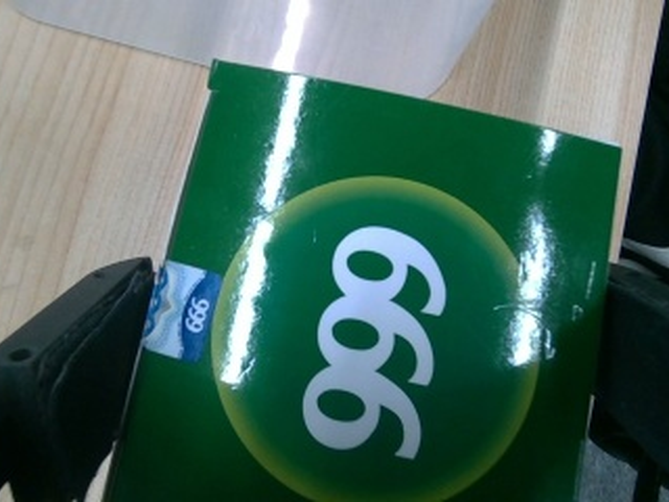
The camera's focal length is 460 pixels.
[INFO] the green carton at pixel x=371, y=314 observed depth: 7.6 cm.
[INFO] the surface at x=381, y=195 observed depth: 7.9 cm.
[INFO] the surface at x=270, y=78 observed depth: 7.6 cm.
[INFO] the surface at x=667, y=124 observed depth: 25.2 cm.
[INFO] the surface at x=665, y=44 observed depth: 24.2 cm.
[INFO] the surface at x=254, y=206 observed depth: 7.8 cm.
